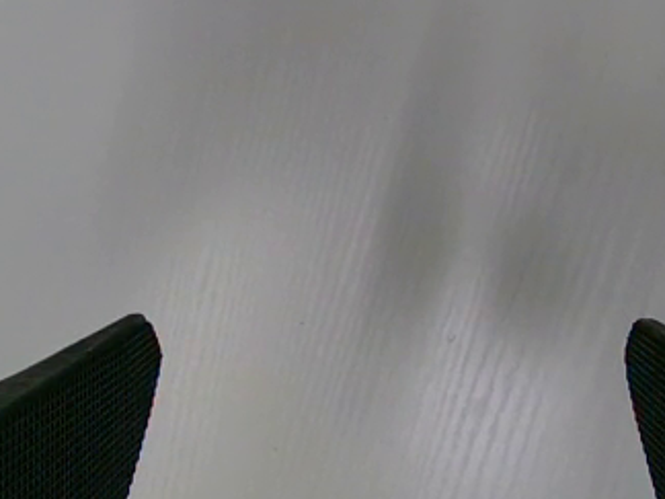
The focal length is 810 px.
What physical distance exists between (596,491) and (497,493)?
3.4cm

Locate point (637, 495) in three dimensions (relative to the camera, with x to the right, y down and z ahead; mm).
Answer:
(105, 85, 269)

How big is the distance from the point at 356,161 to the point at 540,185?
0.07 metres

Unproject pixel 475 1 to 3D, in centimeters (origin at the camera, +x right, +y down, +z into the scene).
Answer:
(4.9, -8.5, 27.2)

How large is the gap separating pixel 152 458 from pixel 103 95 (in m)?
0.14

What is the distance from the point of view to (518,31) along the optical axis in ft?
0.88

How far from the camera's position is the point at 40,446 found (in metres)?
0.11

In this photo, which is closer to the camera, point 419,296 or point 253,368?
point 419,296

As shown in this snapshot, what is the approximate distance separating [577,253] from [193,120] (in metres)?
0.15

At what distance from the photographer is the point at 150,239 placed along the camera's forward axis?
0.32 m

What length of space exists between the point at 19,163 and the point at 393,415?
180mm

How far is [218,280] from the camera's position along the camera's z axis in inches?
12.22

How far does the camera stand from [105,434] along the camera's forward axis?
12.8cm

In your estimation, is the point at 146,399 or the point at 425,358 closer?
the point at 146,399

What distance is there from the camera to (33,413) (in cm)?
10.4

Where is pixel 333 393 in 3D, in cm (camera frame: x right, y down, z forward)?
(0.1, 5.3, 30.0)

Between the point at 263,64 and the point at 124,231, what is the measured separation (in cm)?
8.6

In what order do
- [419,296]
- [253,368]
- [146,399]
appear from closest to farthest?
[146,399] → [419,296] → [253,368]

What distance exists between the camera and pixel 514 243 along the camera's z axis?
0.901 ft

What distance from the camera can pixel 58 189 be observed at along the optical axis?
1.079 feet

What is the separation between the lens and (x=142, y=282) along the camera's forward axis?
32.1 cm

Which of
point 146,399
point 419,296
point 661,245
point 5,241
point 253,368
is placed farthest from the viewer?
point 5,241
